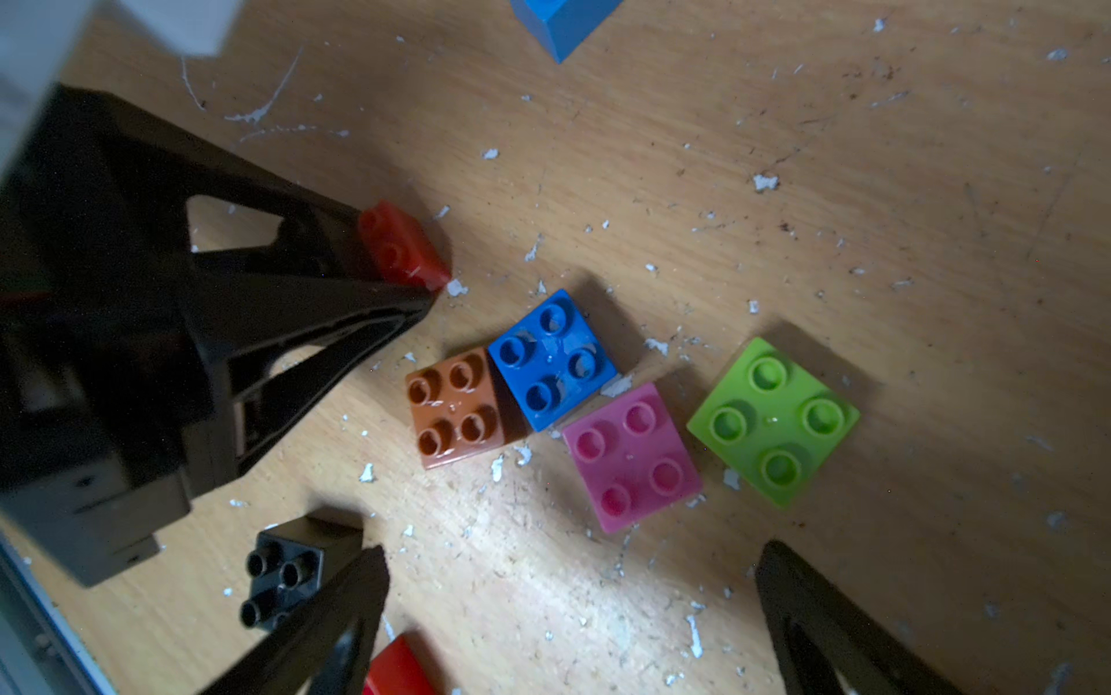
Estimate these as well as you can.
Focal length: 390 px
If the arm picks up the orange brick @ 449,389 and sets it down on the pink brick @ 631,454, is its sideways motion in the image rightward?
yes
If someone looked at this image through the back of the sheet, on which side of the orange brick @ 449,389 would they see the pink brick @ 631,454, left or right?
left
